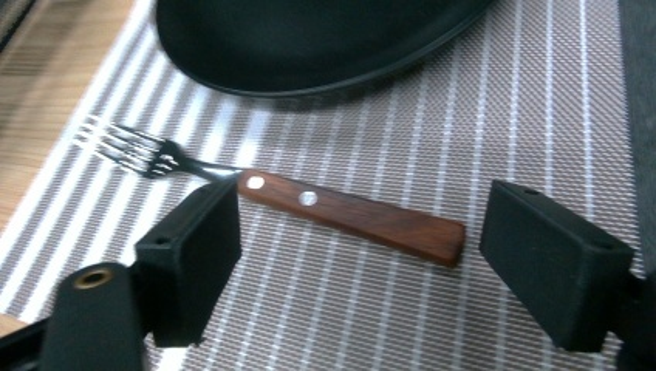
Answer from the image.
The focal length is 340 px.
**Question:** In the real world, how wide is the wooden handle at [424, 235], in inches? Leave out the unit.
**Answer:** 0.6

**Question:** Check the length of the wooden handle at [424, 235]. Report lengths in inches. Leave out the unit.
**Answer:** 3.9

**Question:** What distance is the black plate at [259, 48] from the camera at, in inches? Leave out the unit.
**Answer:** 7.3

